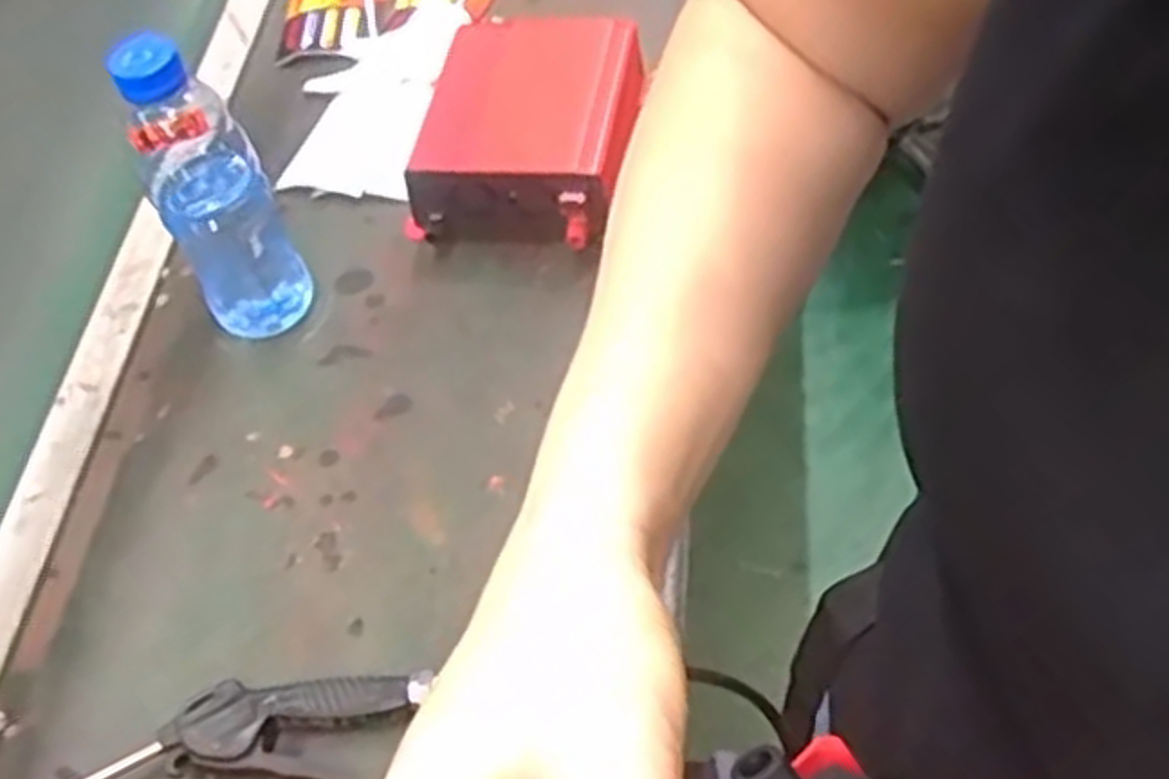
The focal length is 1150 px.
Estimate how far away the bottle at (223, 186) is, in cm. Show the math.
Edges: (140, 31), (278, 336)
Physical span ≈ 21.5 cm
Span in pixels = √((278 - 140)² + (336 - 31)²) = 335 px
Depth = focal length · physical span / span in pixels = 1150 · 21.5 / 335 = 73.8 cm
